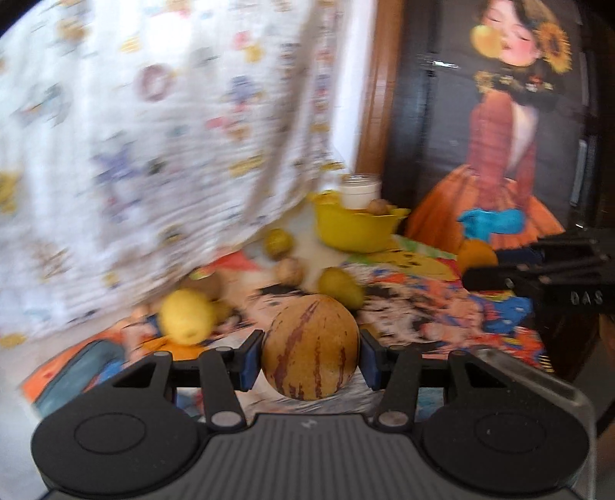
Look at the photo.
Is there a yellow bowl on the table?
Yes, there is a yellow bowl toward the back of the table.
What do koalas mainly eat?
Eucalyptus leaves.
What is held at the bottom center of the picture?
It is a round, reddish-yellow striped fruit.
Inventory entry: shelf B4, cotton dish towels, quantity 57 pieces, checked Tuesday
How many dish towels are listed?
The entry lists 57 pieces.
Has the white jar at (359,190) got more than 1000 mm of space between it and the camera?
No
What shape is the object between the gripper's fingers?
Round, like a ball.
